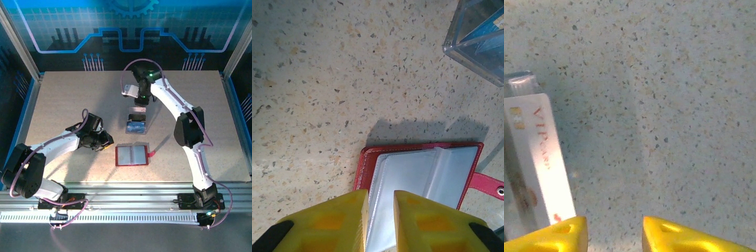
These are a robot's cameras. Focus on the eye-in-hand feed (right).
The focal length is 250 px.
What horizontal-and-vertical displacement aligns the gripper with the credit cards at column 543, row 155? (Unit: metres) Answer: left by 0.035, then up by 0.009
What's the camera's distance to the credit cards at column 543, row 155? (Unit: metres) Answer: 0.124
